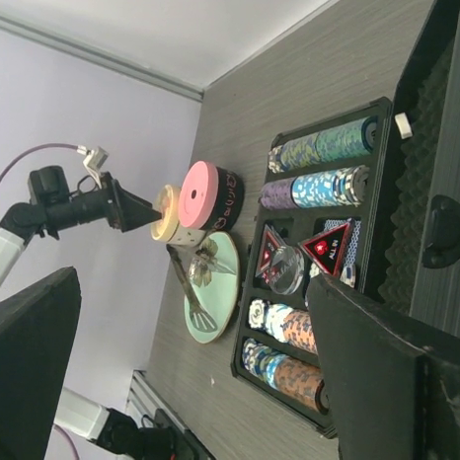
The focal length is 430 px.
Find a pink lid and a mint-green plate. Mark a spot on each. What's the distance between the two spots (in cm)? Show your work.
Pink lid: at (198, 191), depth ~ 75.4 cm
Mint-green plate: at (216, 294), depth ~ 74.1 cm
Gap across the image ~ 18.3 cm
Depth gap = 75.4 - 74.1 = 1.3 cm
Total distance = sqrt(gap across the image**2 + depth gap**2) = sqrt(18.3**2 + 1.3**2) = 18.3 cm
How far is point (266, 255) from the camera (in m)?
0.555
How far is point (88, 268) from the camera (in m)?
1.024
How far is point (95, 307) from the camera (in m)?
1.033
